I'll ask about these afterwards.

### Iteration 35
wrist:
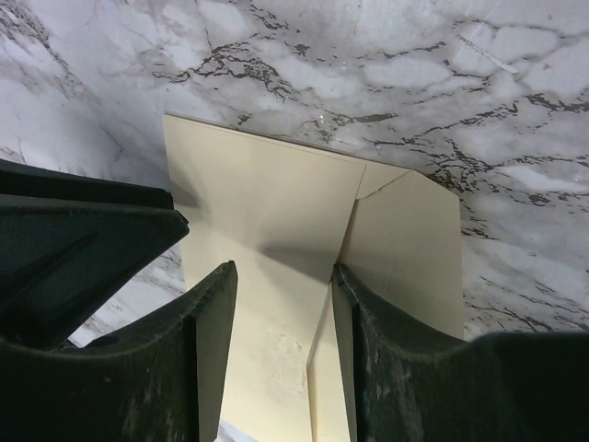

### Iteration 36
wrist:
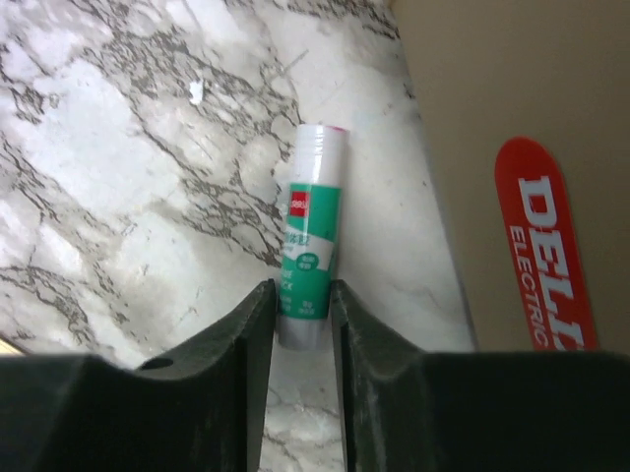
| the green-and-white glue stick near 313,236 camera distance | 14.0 cm |
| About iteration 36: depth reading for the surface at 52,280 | 14.3 cm |
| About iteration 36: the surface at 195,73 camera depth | 14.3 cm |
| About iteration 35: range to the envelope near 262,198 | 15.5 cm |
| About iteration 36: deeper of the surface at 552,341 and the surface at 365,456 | the surface at 552,341 |
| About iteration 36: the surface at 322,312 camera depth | 14.7 cm |
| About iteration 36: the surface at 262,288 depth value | 13.5 cm |
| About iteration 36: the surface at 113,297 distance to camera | 14.7 cm |
